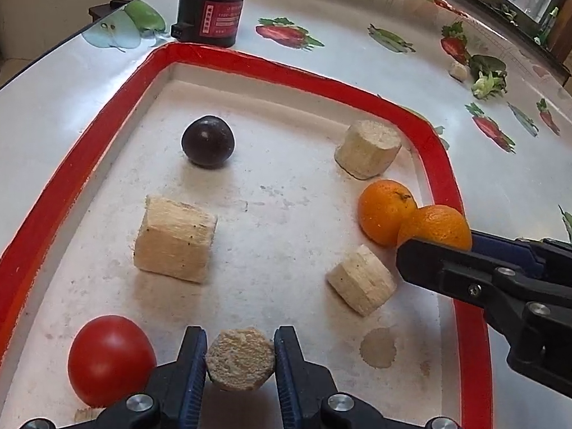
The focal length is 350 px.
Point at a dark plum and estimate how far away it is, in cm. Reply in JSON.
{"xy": [207, 142], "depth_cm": 17.3}
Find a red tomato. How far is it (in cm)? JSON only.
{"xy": [110, 360], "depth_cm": 10.2}
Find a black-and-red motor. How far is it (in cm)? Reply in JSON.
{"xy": [213, 6], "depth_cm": 23.9}
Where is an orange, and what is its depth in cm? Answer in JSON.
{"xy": [436, 225], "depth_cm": 12.9}
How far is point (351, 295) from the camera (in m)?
0.146
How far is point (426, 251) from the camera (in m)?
0.121
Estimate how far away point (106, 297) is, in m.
0.138
